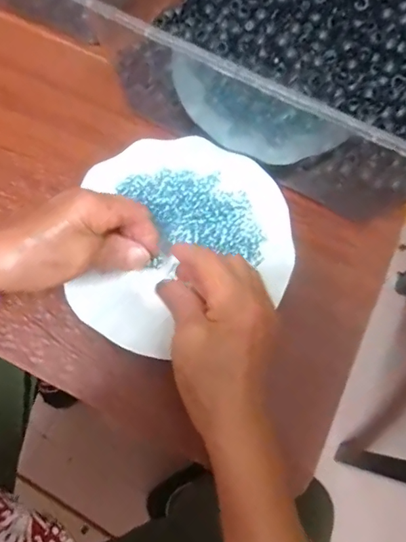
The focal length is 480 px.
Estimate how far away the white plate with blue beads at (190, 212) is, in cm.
39.3
